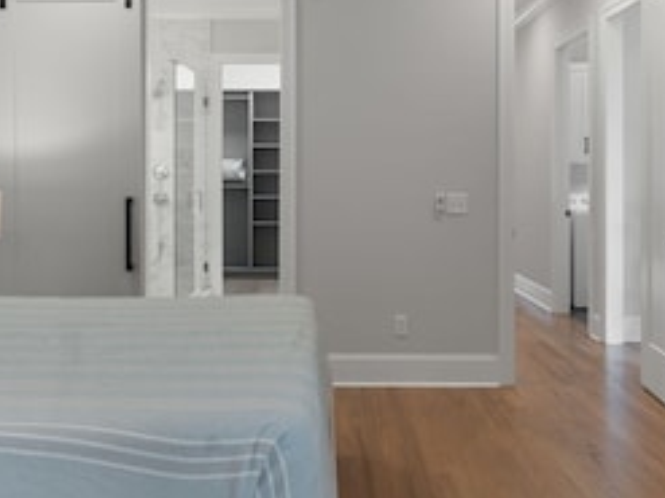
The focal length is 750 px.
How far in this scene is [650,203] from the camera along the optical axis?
154 inches

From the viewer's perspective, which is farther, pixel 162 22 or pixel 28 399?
pixel 162 22

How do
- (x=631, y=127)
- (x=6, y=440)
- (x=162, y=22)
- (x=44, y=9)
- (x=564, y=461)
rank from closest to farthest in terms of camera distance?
1. (x=6, y=440)
2. (x=564, y=461)
3. (x=44, y=9)
4. (x=631, y=127)
5. (x=162, y=22)

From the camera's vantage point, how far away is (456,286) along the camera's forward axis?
13.2 ft

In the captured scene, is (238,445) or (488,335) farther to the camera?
(488,335)

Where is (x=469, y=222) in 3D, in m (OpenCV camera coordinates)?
(0.73, -0.16, 4.01)

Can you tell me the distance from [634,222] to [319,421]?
4.18 metres

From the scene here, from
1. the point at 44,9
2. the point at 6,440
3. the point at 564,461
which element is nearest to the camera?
the point at 6,440

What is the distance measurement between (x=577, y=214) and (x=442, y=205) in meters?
2.65

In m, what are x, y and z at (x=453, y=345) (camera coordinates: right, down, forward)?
(0.64, 0.49, 4.05)

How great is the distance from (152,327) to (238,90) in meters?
6.00

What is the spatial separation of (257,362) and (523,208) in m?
5.47

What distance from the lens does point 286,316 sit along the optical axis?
2482mm

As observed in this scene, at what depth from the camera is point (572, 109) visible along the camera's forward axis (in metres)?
6.07

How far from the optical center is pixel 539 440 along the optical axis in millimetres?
3315

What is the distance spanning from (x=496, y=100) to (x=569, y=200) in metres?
2.51

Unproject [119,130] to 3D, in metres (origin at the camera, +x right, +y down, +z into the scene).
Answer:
(-1.15, -0.65, 3.94)

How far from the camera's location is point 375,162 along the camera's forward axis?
13.0 ft

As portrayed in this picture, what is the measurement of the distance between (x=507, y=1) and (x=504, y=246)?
4.29 feet

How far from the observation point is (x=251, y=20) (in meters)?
6.72

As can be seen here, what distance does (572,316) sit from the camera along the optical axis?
6.14m

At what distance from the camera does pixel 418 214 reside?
401cm

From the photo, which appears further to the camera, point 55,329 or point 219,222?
point 219,222
